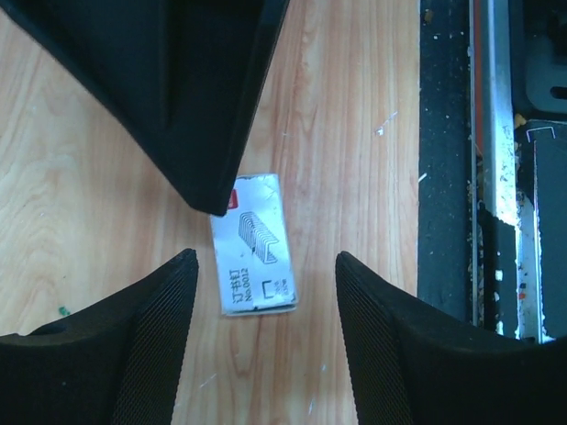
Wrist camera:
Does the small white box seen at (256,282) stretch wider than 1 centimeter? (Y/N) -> Y
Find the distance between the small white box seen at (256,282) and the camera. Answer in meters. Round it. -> It's about 0.16 meters away.
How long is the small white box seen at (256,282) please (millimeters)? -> Around 57 millimeters long.
